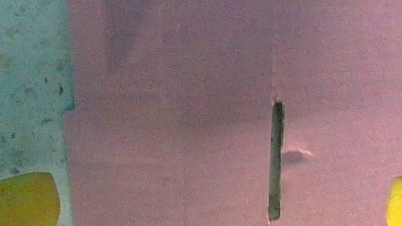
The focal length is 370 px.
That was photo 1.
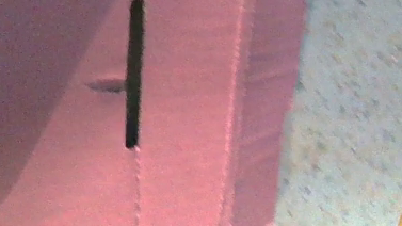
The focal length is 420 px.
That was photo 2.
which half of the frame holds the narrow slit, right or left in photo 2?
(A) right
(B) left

B

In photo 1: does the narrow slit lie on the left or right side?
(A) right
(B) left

A

